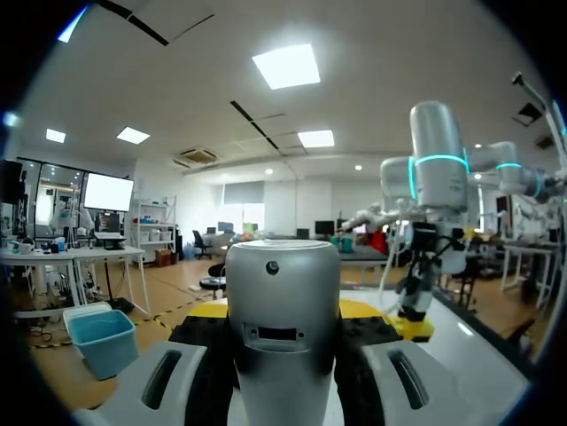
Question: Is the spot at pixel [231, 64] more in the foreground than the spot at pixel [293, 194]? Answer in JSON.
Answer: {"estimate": true}

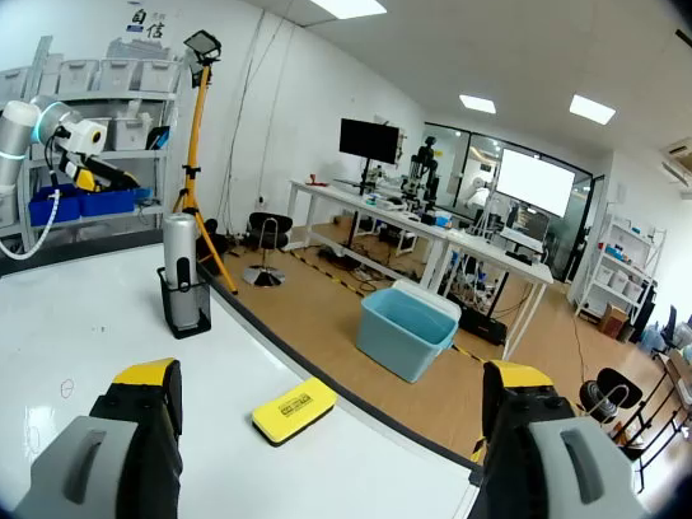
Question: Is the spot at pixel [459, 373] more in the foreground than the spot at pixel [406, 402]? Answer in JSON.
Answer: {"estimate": false}

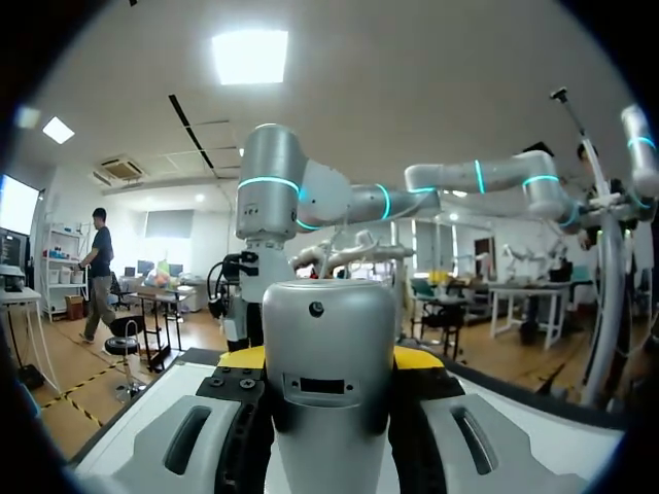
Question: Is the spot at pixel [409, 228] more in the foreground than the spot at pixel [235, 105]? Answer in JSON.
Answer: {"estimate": false}

